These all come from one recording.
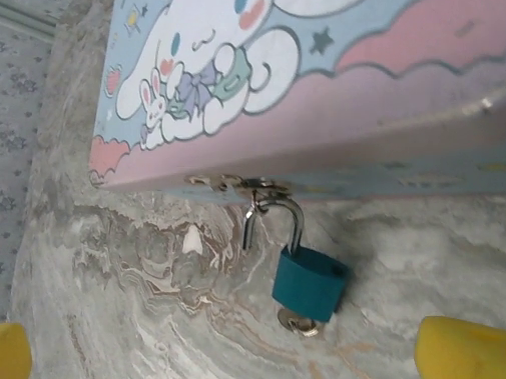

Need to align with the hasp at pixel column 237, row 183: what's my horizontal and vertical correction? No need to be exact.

0 inches right / 1 inch up.

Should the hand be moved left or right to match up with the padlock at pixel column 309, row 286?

Right.

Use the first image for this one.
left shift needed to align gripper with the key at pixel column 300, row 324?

No.

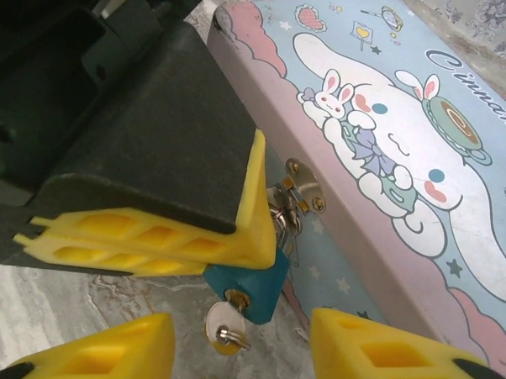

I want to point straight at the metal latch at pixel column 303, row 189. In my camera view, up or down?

Up.

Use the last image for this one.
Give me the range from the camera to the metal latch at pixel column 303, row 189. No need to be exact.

About 5 inches.

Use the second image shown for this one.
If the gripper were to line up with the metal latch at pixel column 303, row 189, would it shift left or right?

Right.

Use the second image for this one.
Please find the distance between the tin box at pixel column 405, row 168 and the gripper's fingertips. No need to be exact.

About 3 inches.

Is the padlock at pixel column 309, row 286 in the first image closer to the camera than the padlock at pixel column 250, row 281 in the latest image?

No.

